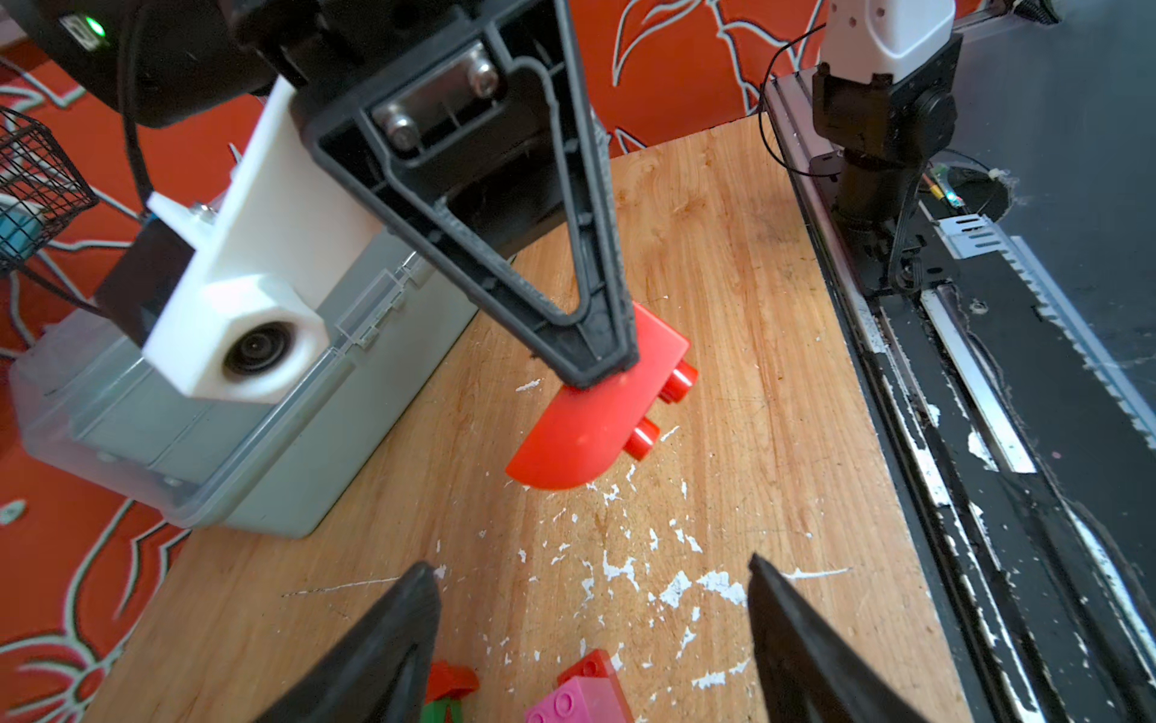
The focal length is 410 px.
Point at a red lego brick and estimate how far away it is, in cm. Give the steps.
Pixel: (594, 426)
Endpoints: (551, 490), (674, 329)
Size in the image = sqrt((674 - 551)**2 + (490 - 329)**2) = 203 px
Real size ~ 4.6 cm
Distance from the camera = focal length * real size / size in the image = 410 * 4.6 / 203 = 9.3 cm
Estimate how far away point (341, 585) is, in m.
0.36
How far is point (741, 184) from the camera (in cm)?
48.0
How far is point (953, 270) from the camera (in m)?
0.33
